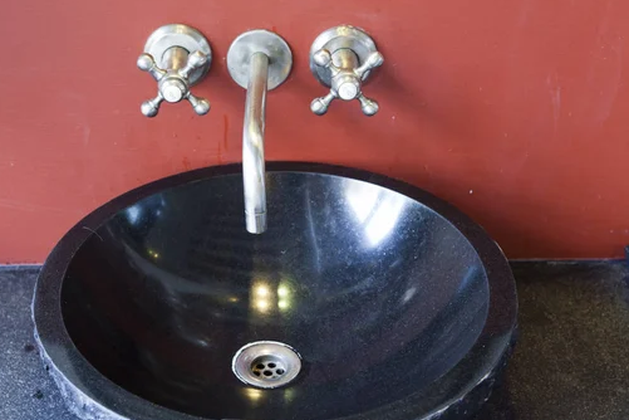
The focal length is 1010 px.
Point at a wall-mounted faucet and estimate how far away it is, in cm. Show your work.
Position in the image: (259, 78)
Edges: (254, 232), (259, 30)
Size in pixels = sqrt((259 - 254)^2 + (232 - 30)^2) = 202 px
Real size: about 18.9 cm
Distance = focal length * real size / size in pixels = 1010 * 18.9 / 202 = 94.5 cm
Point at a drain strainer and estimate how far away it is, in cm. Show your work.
Position in the image: (266, 364)
Edges: (231, 364), (301, 364)
Size in pixels = 301 - 231 = 70 px
Real size: about 6.6 cm
Distance = focal length * real size / size in pixels = 1010 * 6.6 / 70 = 95.2 cm
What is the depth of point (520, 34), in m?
0.955
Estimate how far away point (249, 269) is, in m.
1.012
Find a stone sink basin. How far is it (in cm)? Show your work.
Position in the image: (278, 325)
Edges: (37, 328), (515, 325)
Size in pixels = sqrt((515 - 37)^2 + (328 - 325)^2) = 478 px
Real size: about 44.5 cm
Distance = focal length * real size / size in pixels = 1010 * 44.5 / 478 = 94.0 cm
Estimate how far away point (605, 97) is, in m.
0.988
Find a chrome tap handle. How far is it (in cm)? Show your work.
Position in the image: (176, 67)
Edges: (172, 102), (180, 24)
Size in pixels = sqrt((180 - 172)^2 + (102 - 24)^2) = 78 px
Real size: about 7.4 cm
Distance = focal length * real size / size in pixels = 1010 * 7.4 / 78 = 95.8 cm
